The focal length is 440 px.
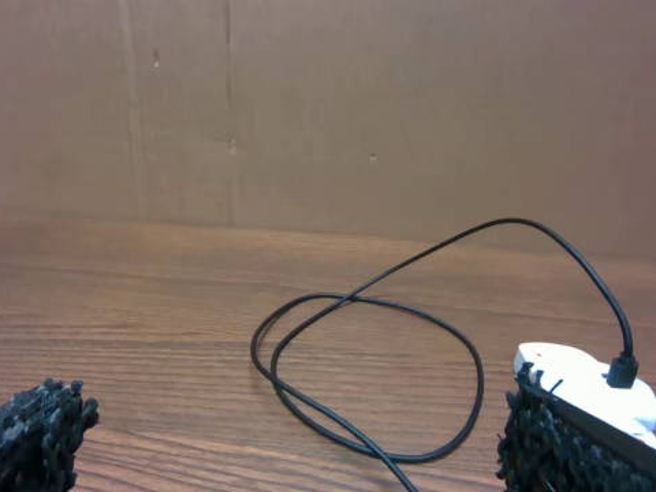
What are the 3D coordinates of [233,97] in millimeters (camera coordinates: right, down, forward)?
(-126, -197, 579)

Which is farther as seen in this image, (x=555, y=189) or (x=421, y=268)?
(x=555, y=189)

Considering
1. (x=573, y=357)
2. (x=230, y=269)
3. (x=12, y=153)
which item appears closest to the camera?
(x=573, y=357)

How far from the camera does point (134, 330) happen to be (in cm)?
41.1

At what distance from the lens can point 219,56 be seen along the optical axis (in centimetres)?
55.9

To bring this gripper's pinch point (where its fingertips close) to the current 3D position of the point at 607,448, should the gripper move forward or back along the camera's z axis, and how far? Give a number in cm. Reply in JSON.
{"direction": "back", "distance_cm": 2.5}

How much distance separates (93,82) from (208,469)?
1.742ft

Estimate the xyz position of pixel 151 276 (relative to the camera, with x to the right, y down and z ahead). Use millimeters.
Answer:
(-207, 36, 504)

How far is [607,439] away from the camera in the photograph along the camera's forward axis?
0.071m

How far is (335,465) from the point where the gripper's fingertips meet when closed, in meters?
0.230

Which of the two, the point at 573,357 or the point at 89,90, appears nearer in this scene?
the point at 573,357

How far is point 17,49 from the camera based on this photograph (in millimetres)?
568

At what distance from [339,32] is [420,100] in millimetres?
130

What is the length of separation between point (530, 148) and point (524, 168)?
27 mm

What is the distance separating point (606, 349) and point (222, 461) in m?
0.364

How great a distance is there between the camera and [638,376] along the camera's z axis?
0.400 metres

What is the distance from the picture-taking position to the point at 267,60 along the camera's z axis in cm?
55.8

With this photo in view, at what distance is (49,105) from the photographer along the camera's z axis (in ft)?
1.958

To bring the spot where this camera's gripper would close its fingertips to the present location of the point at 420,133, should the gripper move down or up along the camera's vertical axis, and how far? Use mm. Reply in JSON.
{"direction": "up", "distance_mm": 180}

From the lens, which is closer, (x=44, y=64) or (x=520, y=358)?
(x=520, y=358)

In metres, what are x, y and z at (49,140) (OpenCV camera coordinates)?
(-0.407, -0.155, 0.617)

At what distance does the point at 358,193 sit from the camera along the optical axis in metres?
0.619

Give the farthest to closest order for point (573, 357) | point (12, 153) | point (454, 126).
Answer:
point (12, 153), point (454, 126), point (573, 357)

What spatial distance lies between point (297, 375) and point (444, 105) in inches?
15.10

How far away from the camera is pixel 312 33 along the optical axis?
541mm

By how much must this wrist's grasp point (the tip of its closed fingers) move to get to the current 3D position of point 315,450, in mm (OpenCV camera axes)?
(-3, 106, 211)

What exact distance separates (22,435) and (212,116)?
56.9cm
